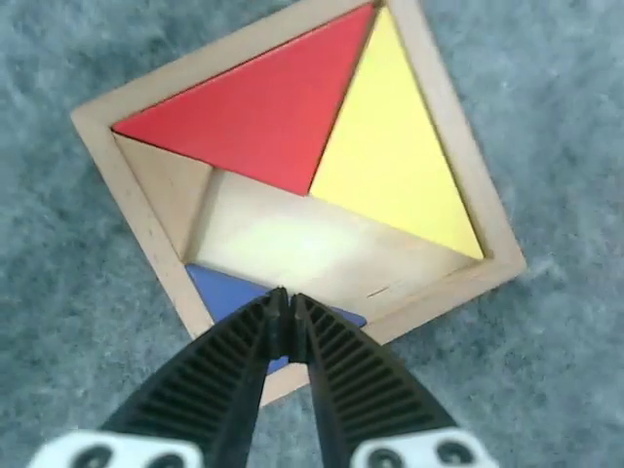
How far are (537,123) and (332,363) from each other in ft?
0.437

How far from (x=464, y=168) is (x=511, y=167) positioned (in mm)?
21

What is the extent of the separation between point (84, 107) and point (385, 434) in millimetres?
142

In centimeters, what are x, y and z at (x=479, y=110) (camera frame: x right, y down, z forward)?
(6.6, -4.6, 17.1)

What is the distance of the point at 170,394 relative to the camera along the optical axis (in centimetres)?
8.7

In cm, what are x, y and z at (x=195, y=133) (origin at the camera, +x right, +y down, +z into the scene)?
(-3.9, -3.4, 15.5)

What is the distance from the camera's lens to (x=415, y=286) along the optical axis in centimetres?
17.1

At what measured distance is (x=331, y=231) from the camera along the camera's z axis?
6.62 inches

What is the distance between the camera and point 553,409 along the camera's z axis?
18.4 centimetres

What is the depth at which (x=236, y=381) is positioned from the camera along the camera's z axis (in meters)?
0.093

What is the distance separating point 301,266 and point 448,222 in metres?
0.058

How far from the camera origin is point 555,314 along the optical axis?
7.10 inches

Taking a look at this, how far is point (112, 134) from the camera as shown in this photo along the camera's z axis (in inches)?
6.07

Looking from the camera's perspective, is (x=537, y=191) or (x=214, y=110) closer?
(x=214, y=110)

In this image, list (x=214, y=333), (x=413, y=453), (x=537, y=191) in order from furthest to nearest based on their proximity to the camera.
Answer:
(x=537, y=191), (x=214, y=333), (x=413, y=453)

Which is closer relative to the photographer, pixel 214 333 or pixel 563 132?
pixel 214 333

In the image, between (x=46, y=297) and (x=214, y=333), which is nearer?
(x=214, y=333)

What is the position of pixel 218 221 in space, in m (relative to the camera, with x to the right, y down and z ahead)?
(-0.033, -0.003, 0.163)

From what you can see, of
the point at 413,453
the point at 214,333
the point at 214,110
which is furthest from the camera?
the point at 214,110

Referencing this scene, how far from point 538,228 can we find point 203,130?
0.443 ft

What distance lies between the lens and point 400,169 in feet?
0.542

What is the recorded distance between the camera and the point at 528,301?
17.9cm

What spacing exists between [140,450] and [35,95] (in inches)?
5.43
